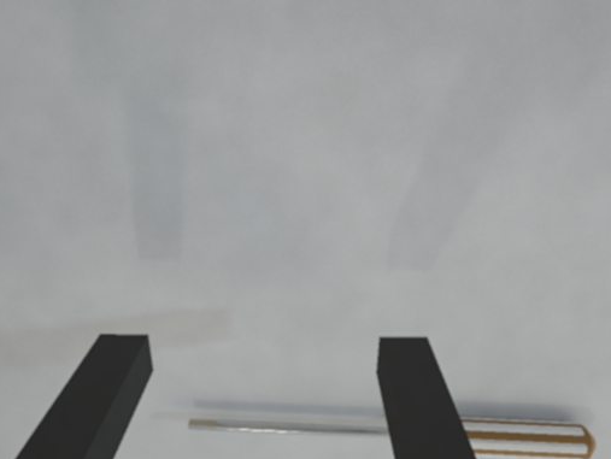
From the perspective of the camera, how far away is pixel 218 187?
0.14 meters

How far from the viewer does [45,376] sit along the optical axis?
0.547ft

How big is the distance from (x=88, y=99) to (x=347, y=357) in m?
0.11

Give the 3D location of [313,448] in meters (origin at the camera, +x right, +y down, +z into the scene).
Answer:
(0.003, 0.083, 0.176)

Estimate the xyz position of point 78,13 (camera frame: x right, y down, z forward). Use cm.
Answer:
(-5.9, -5.6, 12.1)

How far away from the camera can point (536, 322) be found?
0.15 m

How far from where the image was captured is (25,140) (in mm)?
134

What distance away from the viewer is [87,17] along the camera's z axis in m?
0.12

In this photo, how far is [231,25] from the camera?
12.1 centimetres

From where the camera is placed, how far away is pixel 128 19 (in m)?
0.12

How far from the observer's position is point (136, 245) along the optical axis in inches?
5.75
